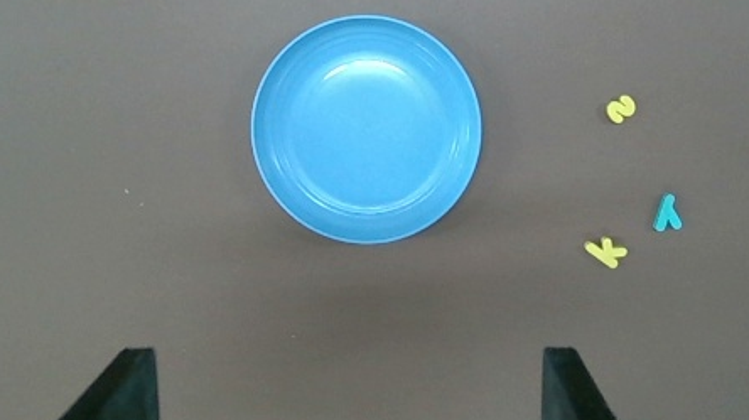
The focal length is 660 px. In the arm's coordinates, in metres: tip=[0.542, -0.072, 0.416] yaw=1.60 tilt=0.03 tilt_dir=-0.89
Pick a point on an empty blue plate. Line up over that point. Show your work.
Empty blue plate: pixel (366, 129)
Where the gripper would land: (394, 134)
Offset right in the image ≈ -0.025 m
Offset up in the image ≈ 0.006 m
Image right, in the arm's axes = (cos(yaw), sin(yaw)) = (cos(1.60), sin(1.60)) = (-0.029, 1.000)
Image up, in the arm's axes = (-sin(yaw), cos(yaw)) = (-1.000, -0.029)
Move = offset right * image right + offset up * image up = -0.025 * (-0.029, 1.000) + 0.006 * (-1.000, -0.029) = (-0.005, -0.025) m
New position = tip + move = (0.542, -0.072) + (-0.005, -0.025) = (0.537, -0.097) m
Length of the move = sqrt((-0.005)^2 + (-0.025)^2) = 0.025 m
Lined up before moving (within 0.02 m)? 0.025 >= 0.02, so no
